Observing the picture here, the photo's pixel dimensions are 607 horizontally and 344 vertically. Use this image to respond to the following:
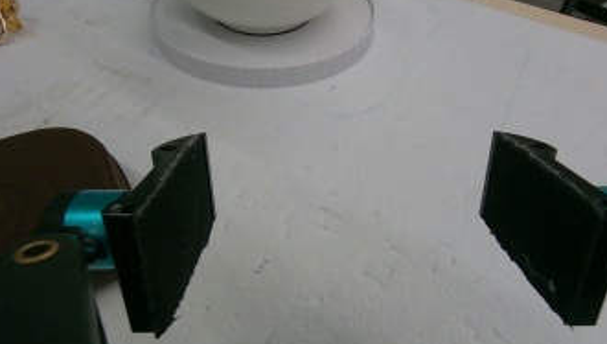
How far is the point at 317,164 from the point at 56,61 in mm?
197

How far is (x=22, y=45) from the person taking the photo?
28.7cm

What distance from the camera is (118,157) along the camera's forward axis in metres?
0.218

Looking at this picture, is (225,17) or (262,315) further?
(225,17)

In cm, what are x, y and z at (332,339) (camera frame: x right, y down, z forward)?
(1.1, 6.6, 15.5)

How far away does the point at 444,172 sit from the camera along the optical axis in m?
0.215

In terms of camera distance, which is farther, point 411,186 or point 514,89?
point 514,89

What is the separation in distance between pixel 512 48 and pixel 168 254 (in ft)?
0.993

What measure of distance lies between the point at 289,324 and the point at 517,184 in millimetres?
104

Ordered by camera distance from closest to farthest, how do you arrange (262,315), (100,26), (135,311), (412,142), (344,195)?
(135,311) < (262,315) < (344,195) < (412,142) < (100,26)

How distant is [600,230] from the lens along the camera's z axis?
70mm

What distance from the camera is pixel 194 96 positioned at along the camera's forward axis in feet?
0.828

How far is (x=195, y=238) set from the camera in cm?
10.6

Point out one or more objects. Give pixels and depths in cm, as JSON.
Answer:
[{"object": "pouch", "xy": [0, 188], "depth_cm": 16.7}]

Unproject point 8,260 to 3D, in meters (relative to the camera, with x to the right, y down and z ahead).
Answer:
(-0.049, 0.015, 0.067)

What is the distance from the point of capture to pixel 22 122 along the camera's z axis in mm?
234

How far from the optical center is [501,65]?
0.929 feet

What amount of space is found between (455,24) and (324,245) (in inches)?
9.17
